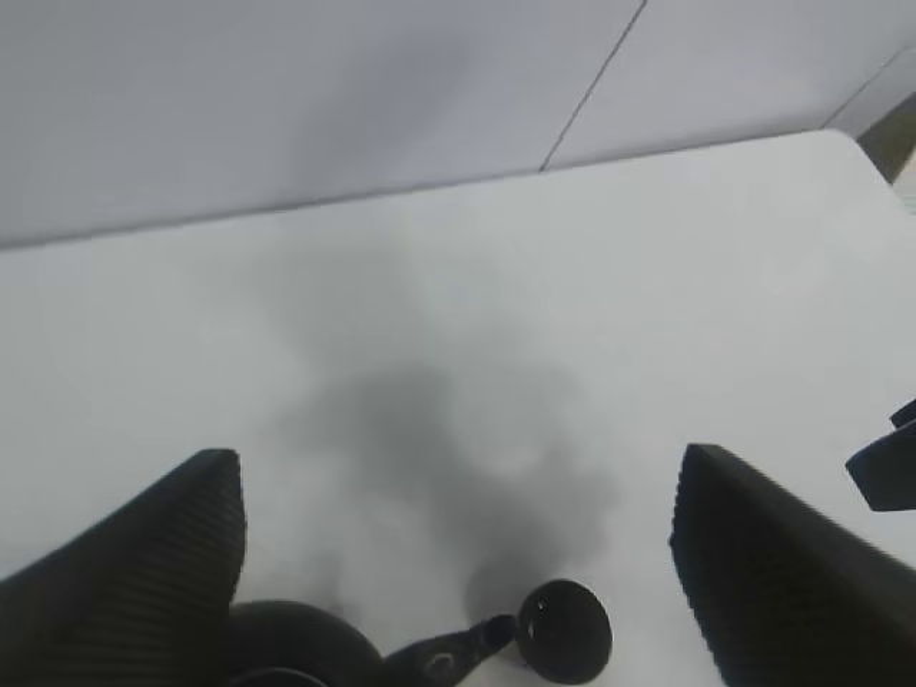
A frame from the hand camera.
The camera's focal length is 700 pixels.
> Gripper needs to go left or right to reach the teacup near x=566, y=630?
right
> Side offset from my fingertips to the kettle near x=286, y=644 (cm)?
left by 7.0 cm
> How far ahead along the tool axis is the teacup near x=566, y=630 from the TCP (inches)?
8.1 in
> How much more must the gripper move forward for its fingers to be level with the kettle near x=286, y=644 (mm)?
136 mm
